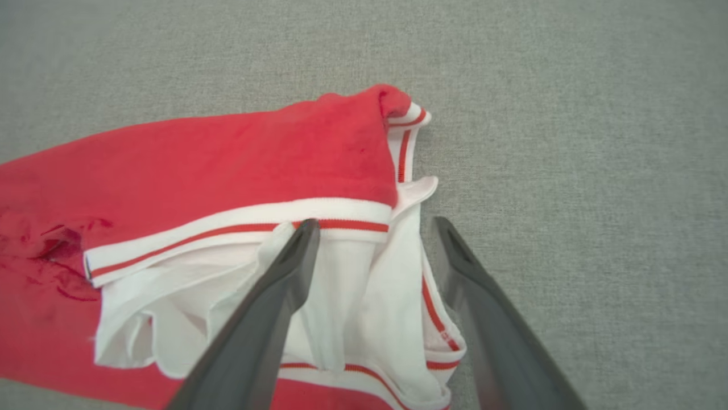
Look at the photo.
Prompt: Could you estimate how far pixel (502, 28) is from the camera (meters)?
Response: Around 0.180 meters.

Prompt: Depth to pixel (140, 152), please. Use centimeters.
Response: Around 15.4 centimeters.

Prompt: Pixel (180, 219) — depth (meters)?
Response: Around 0.134 meters.

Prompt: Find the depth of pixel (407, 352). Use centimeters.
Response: Around 11.8 centimeters.

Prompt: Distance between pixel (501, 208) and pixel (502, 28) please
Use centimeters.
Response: Around 12.5 centimeters.

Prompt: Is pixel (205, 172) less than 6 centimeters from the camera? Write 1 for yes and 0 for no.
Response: 0

